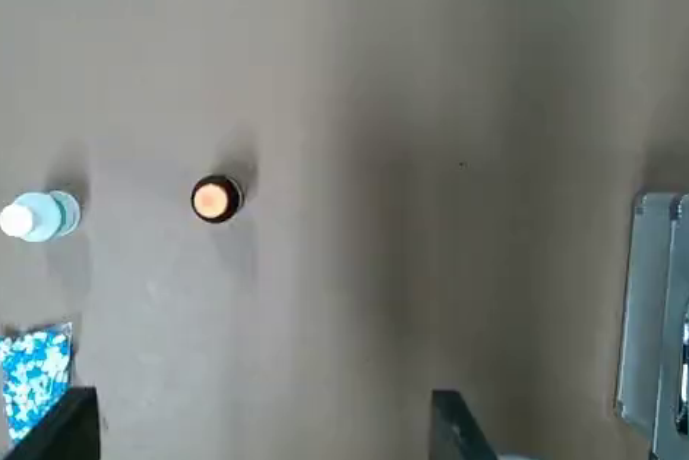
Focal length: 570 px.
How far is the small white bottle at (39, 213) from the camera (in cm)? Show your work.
Real span ≈ 4.5 cm
Edge pixels: (38, 192), (41, 240)
Span in pixels = √((41 - 38)² + (240 - 192)²) = 48 px
Distance = focal length × real span / span in pixels = 570 × 4.5 / 48 = 53.4 cm
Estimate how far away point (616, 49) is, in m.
0.599
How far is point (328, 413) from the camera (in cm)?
61.1
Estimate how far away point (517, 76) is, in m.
0.597
